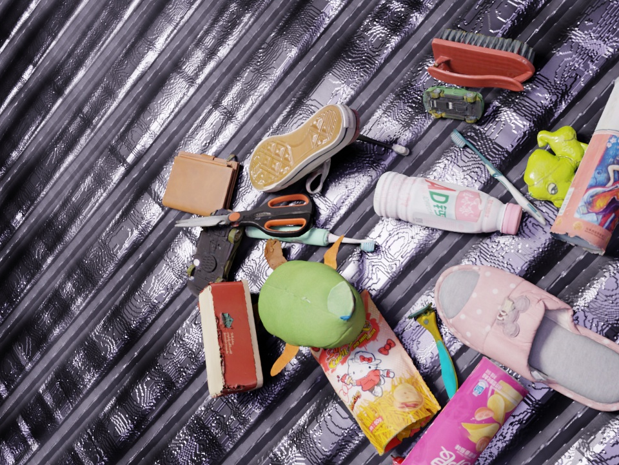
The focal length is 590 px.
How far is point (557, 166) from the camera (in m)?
0.77
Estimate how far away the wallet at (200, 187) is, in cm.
103.4
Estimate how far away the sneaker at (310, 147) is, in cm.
92.3
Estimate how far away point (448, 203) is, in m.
0.79
